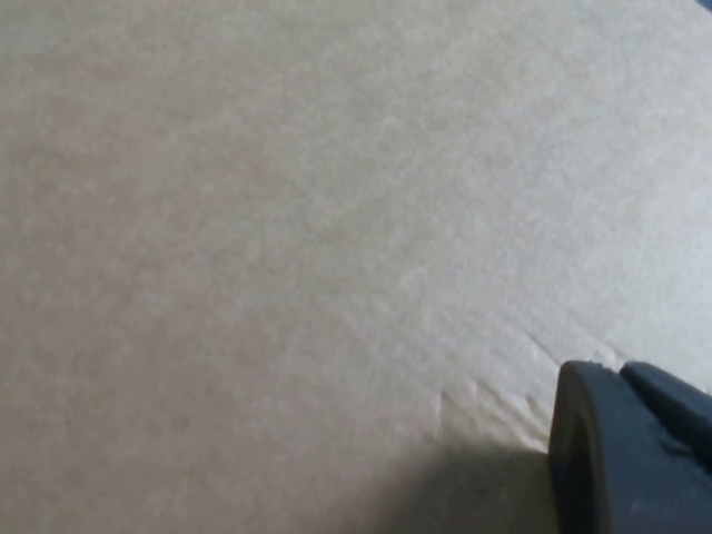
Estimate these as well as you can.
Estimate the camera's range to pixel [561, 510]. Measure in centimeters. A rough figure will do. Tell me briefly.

Pixel [561, 510] lies at roughly 11 centimeters from the camera.

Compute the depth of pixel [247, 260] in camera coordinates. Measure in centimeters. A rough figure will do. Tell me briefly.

Seen from the camera, pixel [247, 260] lies at a depth of 13 centimeters.

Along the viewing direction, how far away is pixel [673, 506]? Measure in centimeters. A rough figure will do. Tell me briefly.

In camera coordinates, pixel [673, 506] has a depth of 7 centimeters.

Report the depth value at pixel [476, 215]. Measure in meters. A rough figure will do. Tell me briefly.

The estimated depth of pixel [476, 215] from the camera is 0.15 meters.

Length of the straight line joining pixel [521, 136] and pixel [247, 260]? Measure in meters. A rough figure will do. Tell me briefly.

Pixel [521, 136] and pixel [247, 260] sit about 0.07 meters from each other.

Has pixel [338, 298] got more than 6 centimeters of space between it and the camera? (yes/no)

Yes

